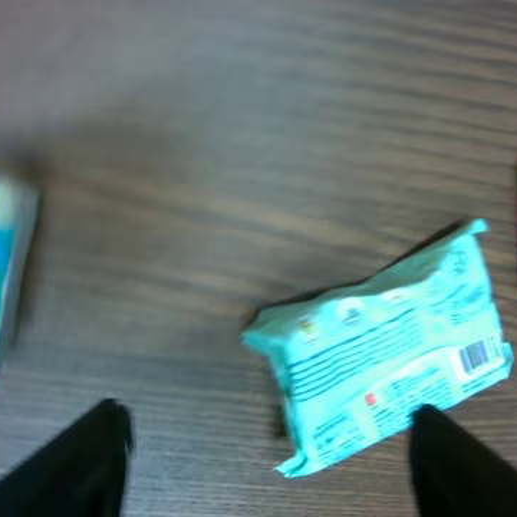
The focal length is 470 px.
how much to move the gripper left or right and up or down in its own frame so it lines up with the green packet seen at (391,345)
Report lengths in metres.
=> Right: 0.045 m and down: 0.041 m.
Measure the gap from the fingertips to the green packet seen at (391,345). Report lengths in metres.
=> 0.107 m.
